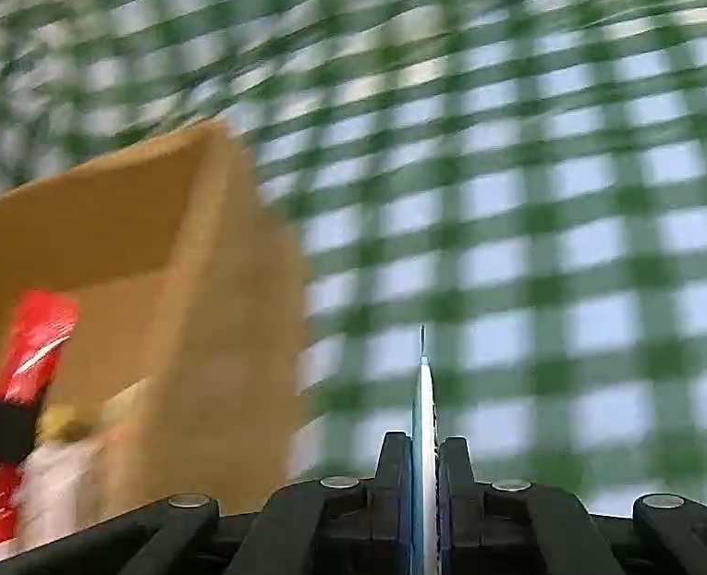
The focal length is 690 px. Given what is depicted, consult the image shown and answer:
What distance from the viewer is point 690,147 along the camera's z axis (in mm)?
403

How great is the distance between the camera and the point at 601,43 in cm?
50.9

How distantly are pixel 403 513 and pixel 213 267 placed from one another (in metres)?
0.258

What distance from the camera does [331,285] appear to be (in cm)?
46.1

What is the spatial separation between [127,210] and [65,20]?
34.6 cm

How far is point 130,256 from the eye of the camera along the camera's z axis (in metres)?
0.488

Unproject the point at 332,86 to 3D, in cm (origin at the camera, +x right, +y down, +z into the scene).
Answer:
(-2.2, -18.3, 61.5)

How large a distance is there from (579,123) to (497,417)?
23.2 centimetres

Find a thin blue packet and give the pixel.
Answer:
(425, 467)

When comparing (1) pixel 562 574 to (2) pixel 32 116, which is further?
(2) pixel 32 116

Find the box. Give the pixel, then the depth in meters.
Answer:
(194,226), 0.338 meters

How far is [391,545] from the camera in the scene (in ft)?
0.298

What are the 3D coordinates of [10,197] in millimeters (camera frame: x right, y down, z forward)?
(-250, -65, 456)

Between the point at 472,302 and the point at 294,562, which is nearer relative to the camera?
the point at 294,562

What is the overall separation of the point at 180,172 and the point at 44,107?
0.344 m

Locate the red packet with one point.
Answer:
(37,347)

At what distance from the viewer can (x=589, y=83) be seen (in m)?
0.482

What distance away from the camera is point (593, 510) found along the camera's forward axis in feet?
0.944

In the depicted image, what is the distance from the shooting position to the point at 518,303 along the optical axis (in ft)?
1.267

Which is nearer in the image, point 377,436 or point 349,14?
point 377,436
